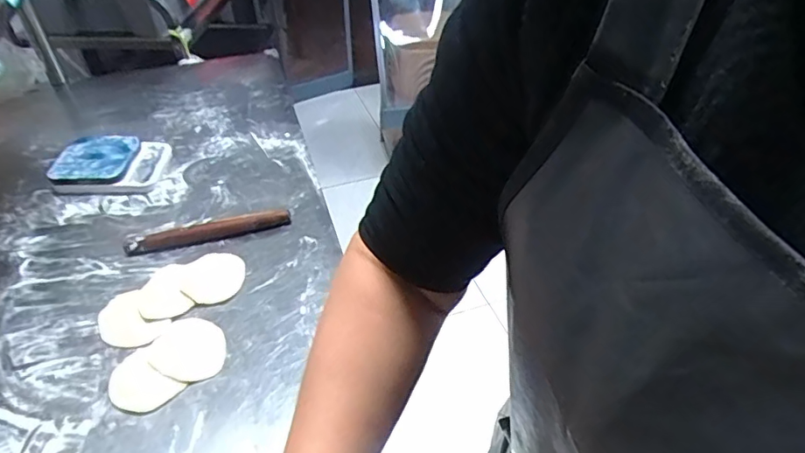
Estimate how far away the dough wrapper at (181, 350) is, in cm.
71.4
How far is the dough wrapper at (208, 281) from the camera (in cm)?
81.3
